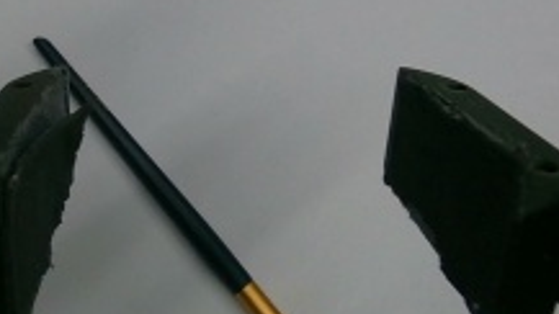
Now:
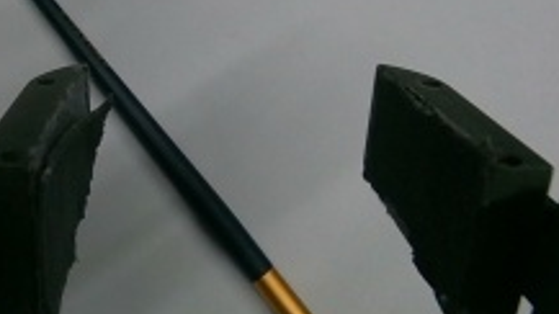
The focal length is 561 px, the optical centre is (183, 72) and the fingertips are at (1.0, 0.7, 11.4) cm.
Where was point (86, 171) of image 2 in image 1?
[65, 175]
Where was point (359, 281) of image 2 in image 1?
[334, 292]
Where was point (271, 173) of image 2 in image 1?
[252, 196]
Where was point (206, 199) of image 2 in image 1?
[189, 218]
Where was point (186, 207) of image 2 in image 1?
[173, 227]
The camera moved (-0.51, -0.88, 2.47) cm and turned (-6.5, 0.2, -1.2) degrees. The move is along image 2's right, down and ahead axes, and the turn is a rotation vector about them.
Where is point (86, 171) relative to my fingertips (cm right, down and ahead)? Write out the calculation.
Match in image 1: (65, 175)
Lens distortion: small
With the camera's turn undone = (65, 175) rotated by (6.5, -0.2, 1.2) degrees = (63, 108)
Shift in y = 108 - 171 = -63 px
Pixels from centre = 108 - 72 = 36 px
Depth = (focal length × move down - pixels from centre × move ahead) / shift = (561 × (-0.88) - 36 × 2.47) / (-63) = (-493.68 - 88.92) / (-63) = -582.6 / (-63) = 9.2 cm
Right of the camera = (x - centre x) × depth / focal length = (86 - 183) × 9.2 / 561 = -1.6 cm
Down from the camera = (y - centre y) × depth / focal length = (171 - 72) × 9.2 / 561 = 1.6 cm
From the fingertips = (right, down, depth) - fingertips = (-1.6, 1.6, 9.2) - (1.0, 0.7, 11.4) = (-2.6, 0.9, -2.2) cm
Between the fingers? maybe
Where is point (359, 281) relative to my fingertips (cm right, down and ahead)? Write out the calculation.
Match in image 1: (334, 292)
Lens distortion: small
With the camera's turn undone = (334, 292) rotated by (6.5, -0.2, 1.2) degrees = (323, 224)
Shift in y = 224 - 281 = -57 px
Pixels from centre = 224 - 72 = 152 px
Depth = (focal length × move down - pixels from centre × move ahead) / shift = (561 × (-0.88) - 152 × 2.47) / (-57) = (-493.68 - 375.44) / (-57) = -869.12 / (-57) = 15.2 cm
Right of the camera = (x - centre x) × depth / focal length = (359 - 183) × 15.2 / 561 = 4.8 cm
Down from the camera = (y - centre y) × depth / focal length = (281 - 72) × 15.2 / 561 = 5.7 cm
From the fingertips = (right, down, depth) - fingertips = (4.8, 5.7, 15.2) - (1.0, 0.7, 11.4) = (3.8, 5.0, 3.8) cm
Between the fingers? no
